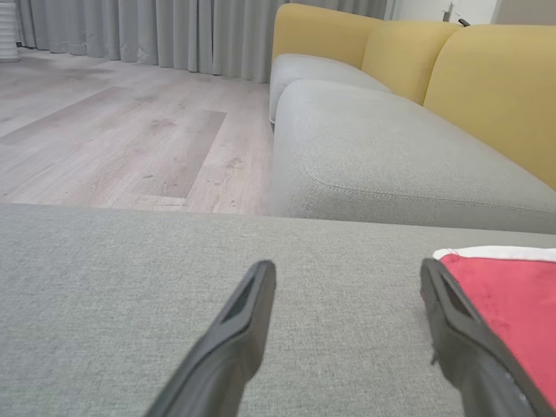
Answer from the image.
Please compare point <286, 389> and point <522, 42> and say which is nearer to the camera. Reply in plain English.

Point <286, 389>, it seems.

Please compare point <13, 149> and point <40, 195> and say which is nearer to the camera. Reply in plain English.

Point <40, 195>, it seems.

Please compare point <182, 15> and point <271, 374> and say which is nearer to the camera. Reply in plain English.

Point <271, 374>, it seems.

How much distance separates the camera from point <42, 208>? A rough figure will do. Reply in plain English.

36 cm from the camera.

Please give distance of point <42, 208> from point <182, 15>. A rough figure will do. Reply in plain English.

Just about 339 cm.

